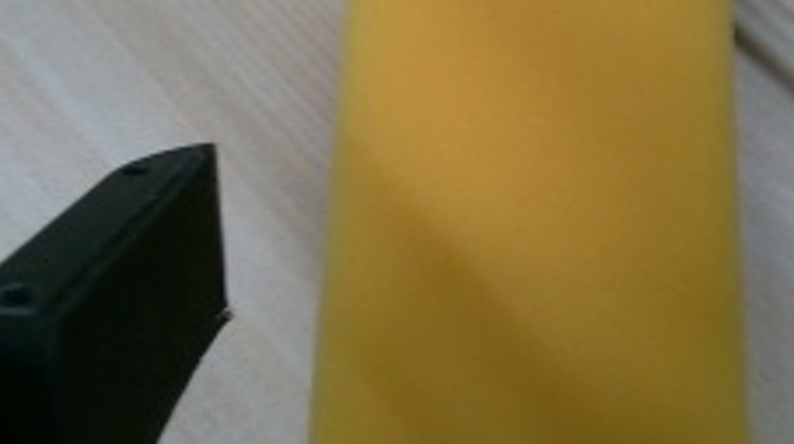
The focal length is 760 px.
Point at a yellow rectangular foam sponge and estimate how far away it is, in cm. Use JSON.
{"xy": [533, 361], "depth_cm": 12.1}
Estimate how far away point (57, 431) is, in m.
0.061
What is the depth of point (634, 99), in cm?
13.0
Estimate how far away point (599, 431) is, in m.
0.118
